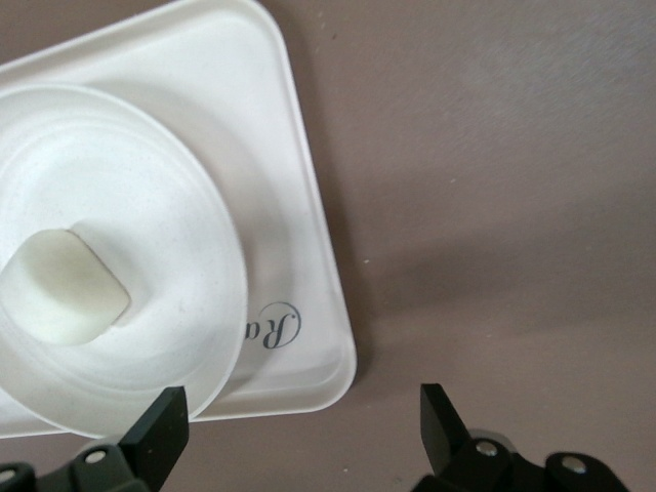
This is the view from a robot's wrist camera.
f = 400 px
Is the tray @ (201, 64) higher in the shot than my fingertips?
yes

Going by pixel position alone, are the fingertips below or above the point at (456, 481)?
above

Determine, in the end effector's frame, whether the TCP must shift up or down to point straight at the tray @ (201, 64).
up

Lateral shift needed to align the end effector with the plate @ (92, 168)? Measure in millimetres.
left 123

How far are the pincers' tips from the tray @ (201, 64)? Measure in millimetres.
165

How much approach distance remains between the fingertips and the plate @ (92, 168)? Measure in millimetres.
72

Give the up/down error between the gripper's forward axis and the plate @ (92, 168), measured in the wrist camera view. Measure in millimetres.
up 97

